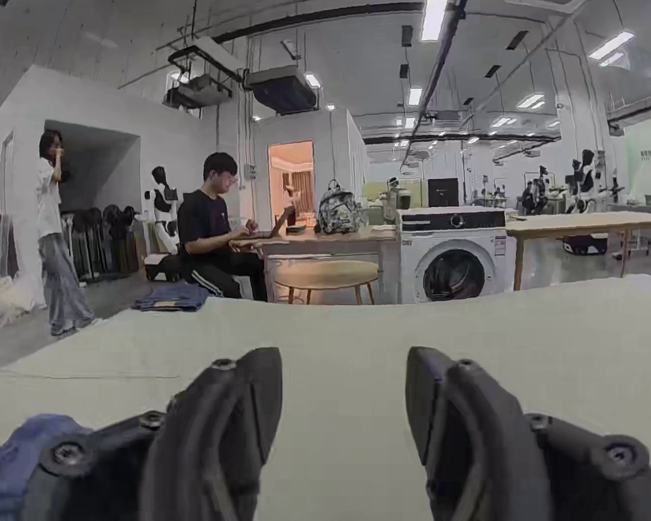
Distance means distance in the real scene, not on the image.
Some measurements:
(1) Measure how far the spot at pixel (309,451) and the spot at pixel (377,195) are from each other. Tell me briefly.
Solution: Roughly 7.5 m in a straight line.
(2) Estimate the distance that separates the spot at pixel (544,345) and the spot at pixel (401,235). Tell me briefly.
Solution: Close to 1.0 m.
(3) am i right that the spot at pixel (309,451) is further from camera than the spot at pixel (548,348)
Solution: No
(4) Tell me: the spot at pixel (544,345) or the spot at pixel (207,23), which is nearer the camera? Tell me briefly.
Solution: Going with the spot at pixel (544,345).
(5) From the viewpoint of this shot, is the spot at pixel (301,7) under 2 m away?
Solution: No
(6) Estimate depth: the spot at pixel (377,195). Tell me briefly.
Solution: Roughly 7.4 m.
(7) Depth to the spot at pixel (401,235), please. Tell me briefly.
Solution: 1.4 m or so.
